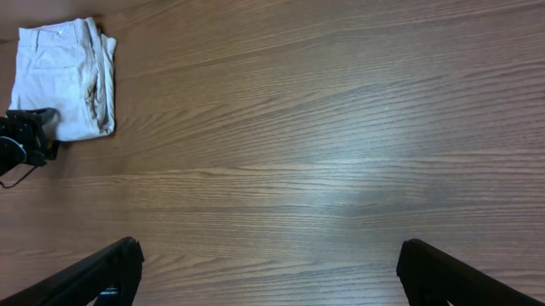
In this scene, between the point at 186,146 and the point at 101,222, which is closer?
the point at 186,146

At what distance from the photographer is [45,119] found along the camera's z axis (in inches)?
21.72

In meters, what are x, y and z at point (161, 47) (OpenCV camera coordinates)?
(-0.230, -0.222, 0.582)

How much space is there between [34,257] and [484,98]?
945 millimetres

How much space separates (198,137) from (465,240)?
1.533 feet

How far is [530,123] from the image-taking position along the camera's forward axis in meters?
0.380

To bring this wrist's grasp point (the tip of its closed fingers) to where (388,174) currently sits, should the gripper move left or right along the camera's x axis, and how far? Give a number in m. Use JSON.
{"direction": "right", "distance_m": 0.184}

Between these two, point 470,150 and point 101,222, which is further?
point 101,222

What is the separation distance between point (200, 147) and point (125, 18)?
0.362m

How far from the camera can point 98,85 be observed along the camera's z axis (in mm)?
578

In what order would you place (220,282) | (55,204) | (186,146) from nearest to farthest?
(220,282) < (186,146) < (55,204)

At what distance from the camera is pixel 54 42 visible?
0.635m

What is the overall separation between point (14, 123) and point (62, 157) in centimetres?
14.0

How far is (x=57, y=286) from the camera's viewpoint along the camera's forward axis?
0.060 metres

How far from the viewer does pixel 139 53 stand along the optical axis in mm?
598

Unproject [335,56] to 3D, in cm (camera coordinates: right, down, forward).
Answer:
(11.2, -16.3, 47.0)

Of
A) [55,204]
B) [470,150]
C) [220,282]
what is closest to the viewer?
[470,150]

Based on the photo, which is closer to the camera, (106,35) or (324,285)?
(324,285)

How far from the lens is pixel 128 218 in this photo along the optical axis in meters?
0.566

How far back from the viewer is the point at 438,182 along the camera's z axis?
16.02 inches

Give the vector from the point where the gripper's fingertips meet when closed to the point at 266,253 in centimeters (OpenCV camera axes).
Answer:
(-0.7, 14.1, 38.0)

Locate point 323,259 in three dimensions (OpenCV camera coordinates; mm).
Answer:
(86, 175, 446)

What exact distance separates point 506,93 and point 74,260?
0.856 m

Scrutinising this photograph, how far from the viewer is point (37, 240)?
0.636 meters

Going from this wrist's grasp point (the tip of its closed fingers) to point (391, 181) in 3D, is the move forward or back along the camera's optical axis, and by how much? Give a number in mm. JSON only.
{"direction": "forward", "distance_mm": 332}

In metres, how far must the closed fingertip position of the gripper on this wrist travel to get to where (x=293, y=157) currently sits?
0.384

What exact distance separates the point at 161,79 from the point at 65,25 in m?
0.285
